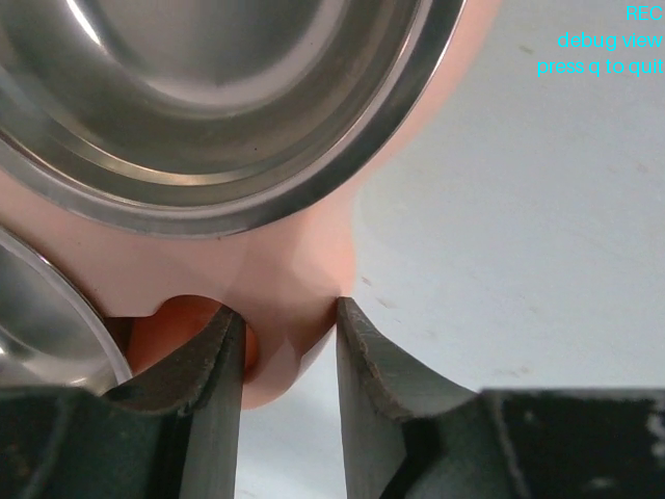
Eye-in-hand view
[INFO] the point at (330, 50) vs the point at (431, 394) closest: The point at (431, 394)
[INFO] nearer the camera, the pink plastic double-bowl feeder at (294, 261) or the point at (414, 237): The pink plastic double-bowl feeder at (294, 261)
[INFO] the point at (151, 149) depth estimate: 11.9 cm
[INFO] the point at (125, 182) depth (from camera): 11.1 cm
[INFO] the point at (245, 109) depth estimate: 12.9 cm
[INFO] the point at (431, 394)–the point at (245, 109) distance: 9.5 cm
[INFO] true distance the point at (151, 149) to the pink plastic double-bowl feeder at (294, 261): 5.0 cm
